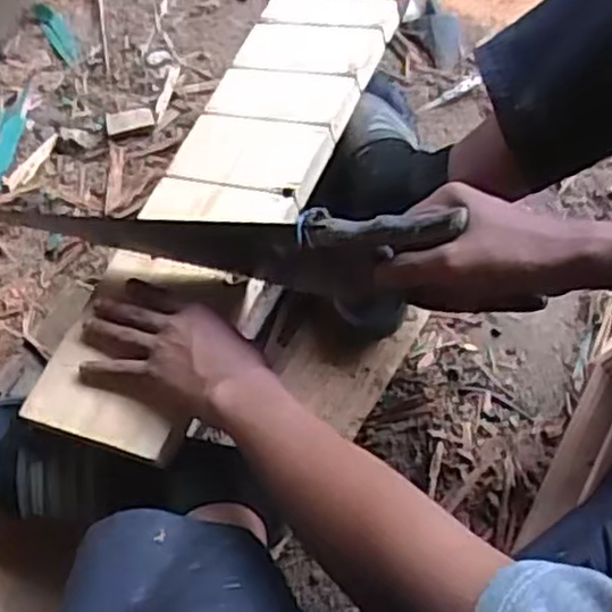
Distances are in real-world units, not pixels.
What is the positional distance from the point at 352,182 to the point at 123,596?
398 mm

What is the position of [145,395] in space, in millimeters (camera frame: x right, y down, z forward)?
(-115, 65, 564)

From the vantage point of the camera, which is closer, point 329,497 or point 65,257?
point 329,497

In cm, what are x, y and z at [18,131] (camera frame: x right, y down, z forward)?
(-30.8, -18.7, 85.0)

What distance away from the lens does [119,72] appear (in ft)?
2.86

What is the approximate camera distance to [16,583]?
24.35 inches

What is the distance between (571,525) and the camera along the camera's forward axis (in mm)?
428

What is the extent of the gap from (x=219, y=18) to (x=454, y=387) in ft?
1.62

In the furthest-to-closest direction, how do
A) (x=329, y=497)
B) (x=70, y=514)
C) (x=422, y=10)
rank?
(x=422, y=10)
(x=70, y=514)
(x=329, y=497)

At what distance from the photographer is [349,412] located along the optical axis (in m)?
0.69

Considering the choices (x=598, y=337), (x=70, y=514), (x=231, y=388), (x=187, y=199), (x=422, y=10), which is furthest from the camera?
(x=422, y=10)

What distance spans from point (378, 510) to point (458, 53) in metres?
0.63

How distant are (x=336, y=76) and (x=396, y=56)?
0.614ft

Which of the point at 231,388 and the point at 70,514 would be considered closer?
the point at 231,388

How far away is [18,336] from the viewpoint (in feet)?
2.48

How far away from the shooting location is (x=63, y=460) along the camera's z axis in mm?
606

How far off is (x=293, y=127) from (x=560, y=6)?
8.96 inches

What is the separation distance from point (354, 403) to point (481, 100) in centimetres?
37.6

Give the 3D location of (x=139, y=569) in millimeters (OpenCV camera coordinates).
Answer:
(-91, 143, 422)

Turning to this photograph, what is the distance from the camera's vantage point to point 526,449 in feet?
2.39

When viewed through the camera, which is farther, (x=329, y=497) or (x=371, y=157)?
(x=371, y=157)

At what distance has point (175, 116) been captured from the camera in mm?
856

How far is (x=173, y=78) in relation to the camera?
872 millimetres
